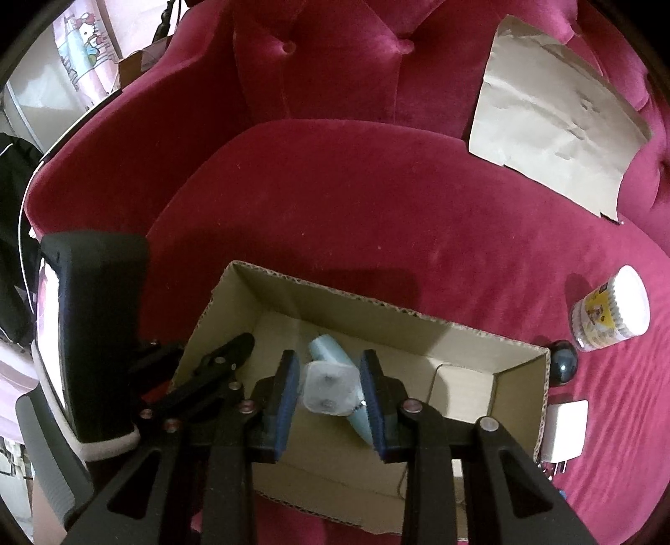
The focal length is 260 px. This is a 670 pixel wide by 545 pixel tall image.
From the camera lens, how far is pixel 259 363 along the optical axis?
0.188 m

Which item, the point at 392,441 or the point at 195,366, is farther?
the point at 195,366

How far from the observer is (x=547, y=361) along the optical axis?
0.351ft

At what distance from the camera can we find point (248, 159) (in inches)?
12.42

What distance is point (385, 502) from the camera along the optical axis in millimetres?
127

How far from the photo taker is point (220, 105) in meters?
0.320

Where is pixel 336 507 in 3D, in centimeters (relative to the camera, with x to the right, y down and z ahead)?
(0.3, 12.2, 10.6)

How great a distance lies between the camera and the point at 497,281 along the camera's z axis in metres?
0.199

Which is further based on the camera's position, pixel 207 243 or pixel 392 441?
pixel 207 243

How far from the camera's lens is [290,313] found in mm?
196

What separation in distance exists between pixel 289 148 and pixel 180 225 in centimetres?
17.8

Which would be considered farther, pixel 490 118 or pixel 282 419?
pixel 490 118

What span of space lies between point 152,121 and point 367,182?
307 mm

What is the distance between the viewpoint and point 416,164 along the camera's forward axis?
0.271 m

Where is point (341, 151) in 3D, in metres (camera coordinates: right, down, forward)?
(0.013, -0.176, 0.296)

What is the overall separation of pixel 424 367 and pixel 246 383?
13.5 cm

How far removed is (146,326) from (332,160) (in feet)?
0.934

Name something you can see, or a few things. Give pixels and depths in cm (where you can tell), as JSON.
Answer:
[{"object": "cotton-swab tub", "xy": [611, 310]}, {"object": "brown paper sheet", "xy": [552, 113]}, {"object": "white plug charger", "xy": [565, 430]}, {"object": "pale blue bottle", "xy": [328, 348], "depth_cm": 16.8}, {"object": "open cardboard box", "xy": [335, 294], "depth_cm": 13.9}, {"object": "black ball", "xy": [563, 361]}]
